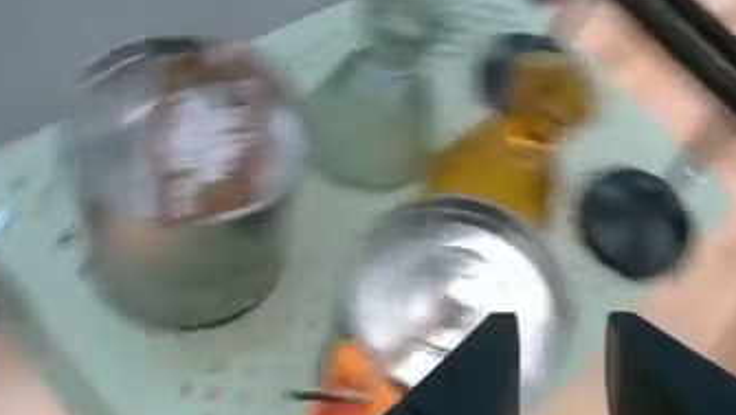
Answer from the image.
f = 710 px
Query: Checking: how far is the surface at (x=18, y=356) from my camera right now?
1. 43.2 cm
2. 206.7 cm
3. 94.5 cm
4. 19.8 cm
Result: 1
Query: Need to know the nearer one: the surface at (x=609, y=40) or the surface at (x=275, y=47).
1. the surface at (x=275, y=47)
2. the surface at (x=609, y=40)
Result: 1
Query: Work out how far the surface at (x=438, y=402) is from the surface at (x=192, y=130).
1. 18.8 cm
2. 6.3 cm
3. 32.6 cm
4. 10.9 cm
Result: 1
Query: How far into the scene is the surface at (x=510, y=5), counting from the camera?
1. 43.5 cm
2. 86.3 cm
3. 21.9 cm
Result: 1
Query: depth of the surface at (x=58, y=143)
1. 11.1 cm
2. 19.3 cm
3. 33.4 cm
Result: 3
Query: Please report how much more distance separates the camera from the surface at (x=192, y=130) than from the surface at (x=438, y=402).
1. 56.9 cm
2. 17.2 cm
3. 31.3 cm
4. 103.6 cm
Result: 2
